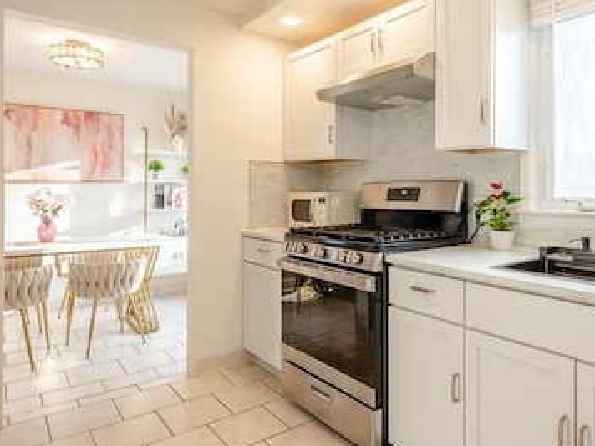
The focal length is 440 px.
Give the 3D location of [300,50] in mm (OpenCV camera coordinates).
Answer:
(31, -1223, 3033)

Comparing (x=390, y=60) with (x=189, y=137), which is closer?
(x=390, y=60)

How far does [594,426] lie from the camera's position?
1.25 metres

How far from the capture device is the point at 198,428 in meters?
2.42

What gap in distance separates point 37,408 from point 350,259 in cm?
198

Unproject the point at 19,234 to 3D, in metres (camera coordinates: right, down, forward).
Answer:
(-2.80, 0.08, 4.95)

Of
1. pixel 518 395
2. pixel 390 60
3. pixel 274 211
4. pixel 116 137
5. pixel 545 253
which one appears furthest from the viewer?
pixel 116 137

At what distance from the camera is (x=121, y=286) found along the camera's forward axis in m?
3.59

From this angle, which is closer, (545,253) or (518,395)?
(518,395)

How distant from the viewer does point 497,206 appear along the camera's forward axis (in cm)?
209

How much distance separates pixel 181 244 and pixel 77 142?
1571mm

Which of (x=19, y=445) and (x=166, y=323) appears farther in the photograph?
(x=166, y=323)

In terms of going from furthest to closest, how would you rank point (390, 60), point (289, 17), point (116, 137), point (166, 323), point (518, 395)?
point (116, 137) > point (166, 323) > point (289, 17) > point (390, 60) > point (518, 395)

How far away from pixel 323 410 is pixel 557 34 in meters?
2.17

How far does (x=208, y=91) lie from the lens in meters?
2.99

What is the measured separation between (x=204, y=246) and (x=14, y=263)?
1.66m

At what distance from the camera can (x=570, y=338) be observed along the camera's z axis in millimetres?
1274

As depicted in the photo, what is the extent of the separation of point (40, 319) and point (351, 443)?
3.04 m

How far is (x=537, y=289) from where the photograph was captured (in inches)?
52.8

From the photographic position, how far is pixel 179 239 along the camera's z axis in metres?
5.23

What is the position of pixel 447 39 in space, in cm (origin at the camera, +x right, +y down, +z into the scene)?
(73, -89, 199)

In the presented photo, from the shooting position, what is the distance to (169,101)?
5610mm

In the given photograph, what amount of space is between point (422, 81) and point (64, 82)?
4366 mm
